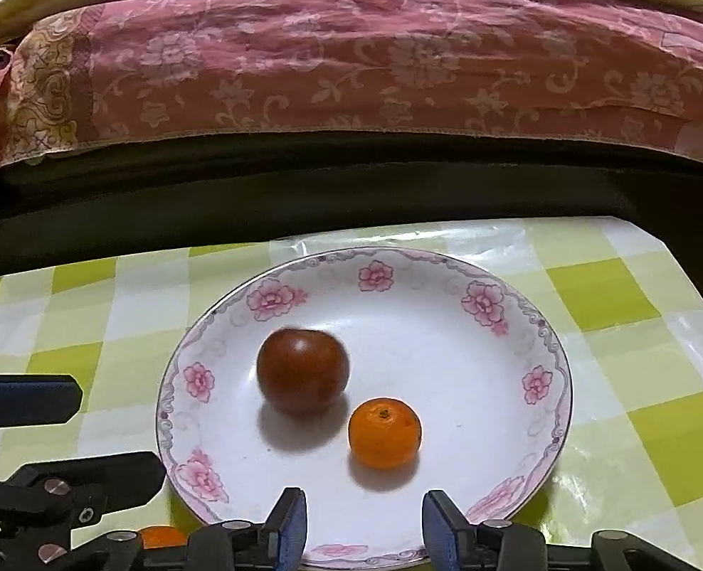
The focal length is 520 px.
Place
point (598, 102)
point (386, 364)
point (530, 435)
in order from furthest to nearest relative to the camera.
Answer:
point (598, 102) → point (386, 364) → point (530, 435)

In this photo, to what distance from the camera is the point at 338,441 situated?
0.739 ft

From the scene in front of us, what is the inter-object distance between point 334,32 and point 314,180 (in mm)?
99

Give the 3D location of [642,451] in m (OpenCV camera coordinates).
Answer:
(0.133, 0.072, 0.206)

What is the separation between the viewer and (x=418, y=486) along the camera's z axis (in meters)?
0.203

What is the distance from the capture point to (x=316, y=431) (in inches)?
9.05

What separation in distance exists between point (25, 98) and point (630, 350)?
16.96 inches

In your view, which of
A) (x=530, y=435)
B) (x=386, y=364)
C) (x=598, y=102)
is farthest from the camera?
(x=598, y=102)

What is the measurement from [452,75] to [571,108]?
8.2cm

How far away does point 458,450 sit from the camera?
21.3cm

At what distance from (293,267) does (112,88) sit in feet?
0.617

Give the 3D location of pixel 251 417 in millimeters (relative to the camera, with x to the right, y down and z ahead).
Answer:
(-47, 61, 238)

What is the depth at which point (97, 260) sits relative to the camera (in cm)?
35.0

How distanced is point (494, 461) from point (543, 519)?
0.106 feet

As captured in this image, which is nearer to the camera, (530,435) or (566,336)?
(530,435)

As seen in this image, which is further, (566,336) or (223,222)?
(223,222)

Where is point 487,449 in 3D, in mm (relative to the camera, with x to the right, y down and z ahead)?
(58, 68, 209)

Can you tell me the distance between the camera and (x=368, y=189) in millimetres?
343

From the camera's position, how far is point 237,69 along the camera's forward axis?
30.9cm

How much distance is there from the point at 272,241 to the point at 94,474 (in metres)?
0.232

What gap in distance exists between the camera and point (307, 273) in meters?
0.287

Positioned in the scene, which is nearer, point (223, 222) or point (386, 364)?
point (386, 364)

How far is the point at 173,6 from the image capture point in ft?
1.024
